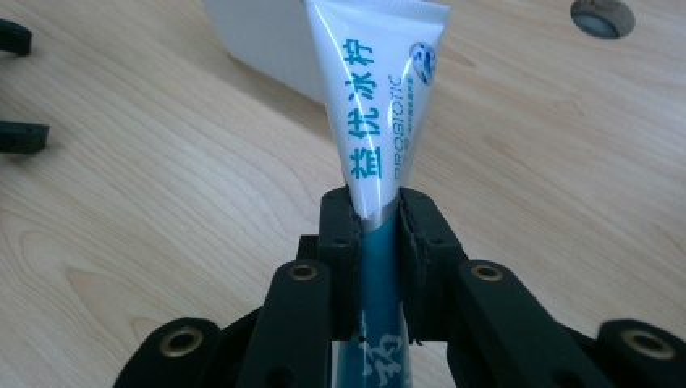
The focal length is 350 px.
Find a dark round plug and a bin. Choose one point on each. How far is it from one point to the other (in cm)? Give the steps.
Dark round plug: pixel (601, 16), depth ~ 29.2 cm
Bin: pixel (267, 41), depth ~ 22.2 cm
Gap in the image plane ~ 26.9 cm
Depth gap = 29.2 - 22.2 = 7.0 cm
Total distance = sqrt(gap in the image plane**2 + depth gap**2) = sqrt(26.9**2 + 7.0**2) = 27.8 cm
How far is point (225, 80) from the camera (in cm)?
26.9
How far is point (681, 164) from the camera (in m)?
0.236
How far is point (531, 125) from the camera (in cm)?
24.9
